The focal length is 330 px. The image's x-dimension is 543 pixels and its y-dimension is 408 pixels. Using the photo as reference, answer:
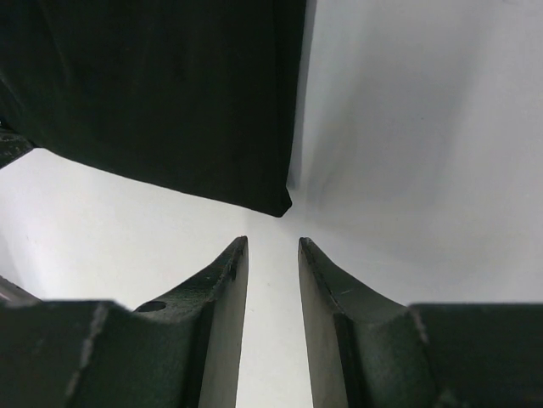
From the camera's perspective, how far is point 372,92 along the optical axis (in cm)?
12.8

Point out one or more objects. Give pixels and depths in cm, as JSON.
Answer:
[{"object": "shirt", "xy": [170, 93], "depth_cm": 15.7}]

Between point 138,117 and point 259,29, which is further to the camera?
point 138,117

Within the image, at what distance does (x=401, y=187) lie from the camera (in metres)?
0.136

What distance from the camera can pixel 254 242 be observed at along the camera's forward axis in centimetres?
19.0

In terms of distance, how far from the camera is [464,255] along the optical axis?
0.441 ft

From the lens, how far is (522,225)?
12.0cm

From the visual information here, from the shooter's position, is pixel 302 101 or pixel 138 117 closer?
pixel 302 101

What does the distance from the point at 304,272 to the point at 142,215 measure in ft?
0.494

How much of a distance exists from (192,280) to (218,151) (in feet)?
0.258

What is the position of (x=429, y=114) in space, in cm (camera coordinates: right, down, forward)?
(5.6, -3.2, 12.1)

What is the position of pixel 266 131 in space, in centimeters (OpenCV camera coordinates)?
(-0.4, -3.2, 14.8)

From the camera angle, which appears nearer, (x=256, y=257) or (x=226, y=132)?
(x=226, y=132)

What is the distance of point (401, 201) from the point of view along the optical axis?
139 millimetres

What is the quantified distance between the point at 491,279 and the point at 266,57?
126 millimetres

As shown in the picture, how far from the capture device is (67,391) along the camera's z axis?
1.17 inches

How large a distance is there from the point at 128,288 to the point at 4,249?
22.5 centimetres

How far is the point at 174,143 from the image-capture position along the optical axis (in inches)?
6.62
